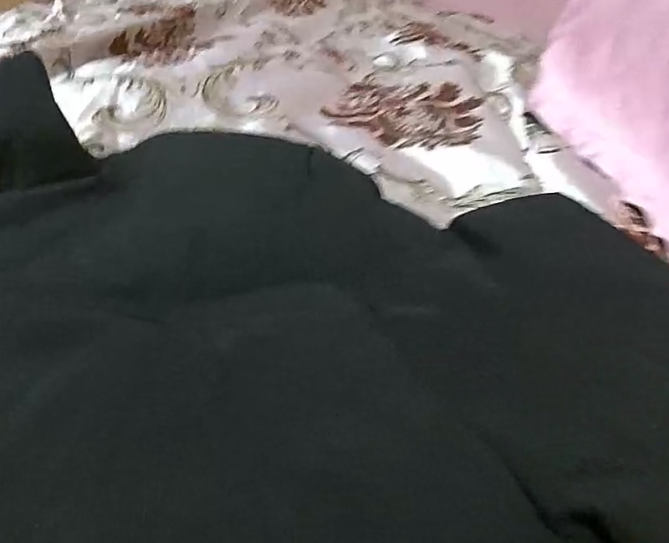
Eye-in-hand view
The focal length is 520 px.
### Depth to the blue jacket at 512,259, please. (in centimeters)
I don't see the blue jacket anywhere in the frame.

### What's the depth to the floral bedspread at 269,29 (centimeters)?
63.7 cm

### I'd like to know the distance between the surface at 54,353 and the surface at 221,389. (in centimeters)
6.3 cm

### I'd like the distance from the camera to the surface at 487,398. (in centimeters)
17.8 cm

